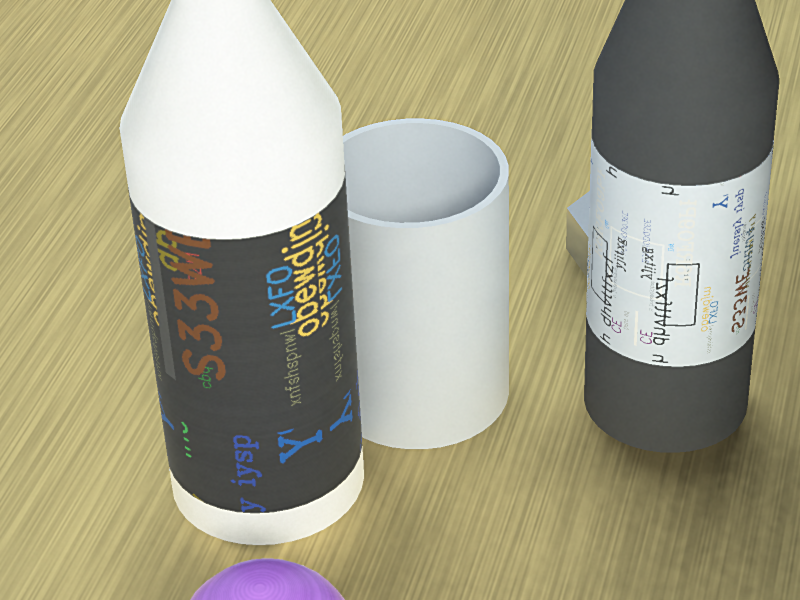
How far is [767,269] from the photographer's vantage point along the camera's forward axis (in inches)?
30.49

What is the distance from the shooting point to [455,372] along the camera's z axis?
679 mm

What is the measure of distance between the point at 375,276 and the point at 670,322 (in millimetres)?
101

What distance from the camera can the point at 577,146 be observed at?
85.0cm

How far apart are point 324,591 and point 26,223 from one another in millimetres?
302

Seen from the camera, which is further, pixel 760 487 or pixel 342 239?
pixel 760 487

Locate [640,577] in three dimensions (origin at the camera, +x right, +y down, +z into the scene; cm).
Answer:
(8.0, 9.2, 64.4)

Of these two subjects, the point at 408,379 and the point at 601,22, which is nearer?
the point at 408,379

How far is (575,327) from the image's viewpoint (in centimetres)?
75.0

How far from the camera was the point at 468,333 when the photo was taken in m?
0.672

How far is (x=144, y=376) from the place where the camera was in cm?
73.5

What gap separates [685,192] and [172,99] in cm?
16.9

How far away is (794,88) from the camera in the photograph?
34.70 inches

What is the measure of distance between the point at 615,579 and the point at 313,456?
108mm

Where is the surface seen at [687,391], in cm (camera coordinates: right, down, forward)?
(10.0, 3.2, 67.4)

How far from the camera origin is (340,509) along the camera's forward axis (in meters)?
0.669

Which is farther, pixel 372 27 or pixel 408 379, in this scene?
pixel 372 27
